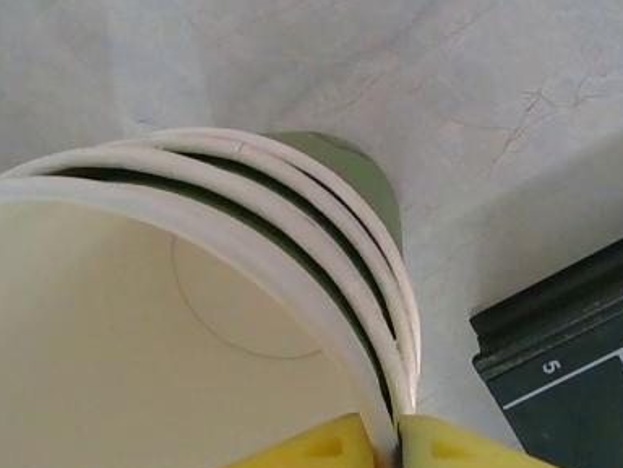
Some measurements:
The nearer to the camera, of point (23,251) and point (287,416), is point (23,251).
Between point (339,106) and point (505,454), the lens is nearest to point (505,454).
Along the camera's viewing axis, point (150,439) is 5.7 inches out.
The depth of point (179,21) is 9.5 inches.
The actual distance between point (287,416) and point (150,439) is close to 1.2 inches.
Point (429,298) lies at roughly 9.5 inches from the camera.
The distance from point (339,106) to point (429,298) is 3.1 inches.
